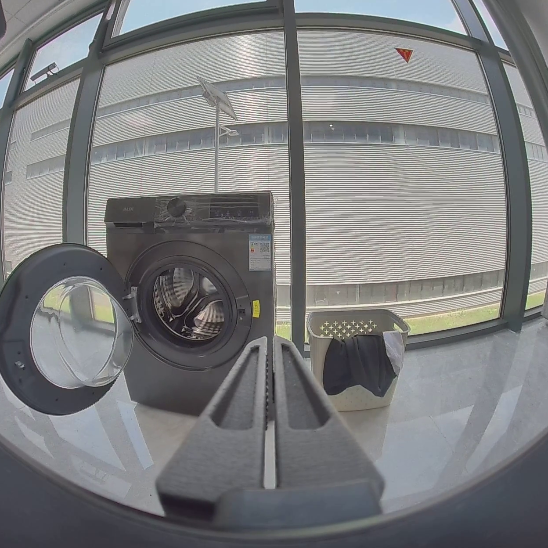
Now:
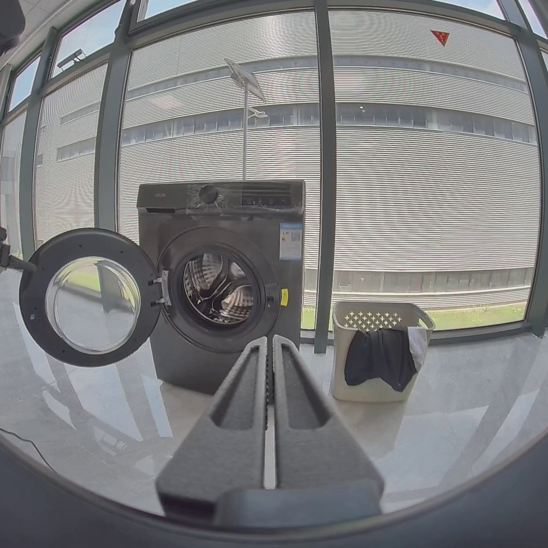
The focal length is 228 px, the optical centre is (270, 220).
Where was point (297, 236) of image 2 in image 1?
[266, 247]
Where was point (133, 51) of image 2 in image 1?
[106, 66]
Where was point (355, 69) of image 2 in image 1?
[325, 89]
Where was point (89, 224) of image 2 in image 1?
[60, 243]
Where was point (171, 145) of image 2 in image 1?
[143, 162]
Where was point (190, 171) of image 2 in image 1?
[162, 188]
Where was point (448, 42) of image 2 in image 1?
[412, 59]
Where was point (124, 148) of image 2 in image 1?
[94, 166]
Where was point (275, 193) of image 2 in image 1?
[243, 204]
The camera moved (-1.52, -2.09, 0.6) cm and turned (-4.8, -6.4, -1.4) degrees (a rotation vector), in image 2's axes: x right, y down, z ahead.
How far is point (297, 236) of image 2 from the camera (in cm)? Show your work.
In image 1: (266, 247)
Lens distortion: small
Corrected for the turn = (266, 247) rotated by (4.8, 6.4, 1.4) degrees = (291, 228)
Disparity in y = 228 - 236 = -8 px, too small to triangulate
Depth ≈ 67.2 cm
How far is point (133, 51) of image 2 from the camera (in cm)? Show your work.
In image 1: (106, 66)
Lens distortion: too large to triangulate
Depth ≈ 139.8 cm
